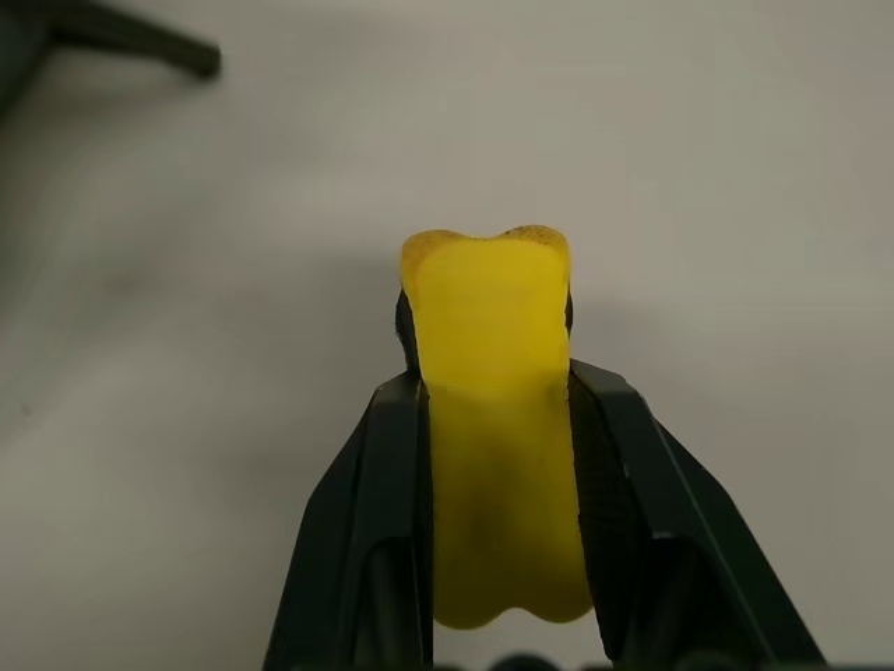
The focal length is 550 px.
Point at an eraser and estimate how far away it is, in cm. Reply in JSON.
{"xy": [496, 420], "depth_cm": 9.0}
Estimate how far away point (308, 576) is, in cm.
6.0
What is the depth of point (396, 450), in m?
0.074
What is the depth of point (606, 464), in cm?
7.4
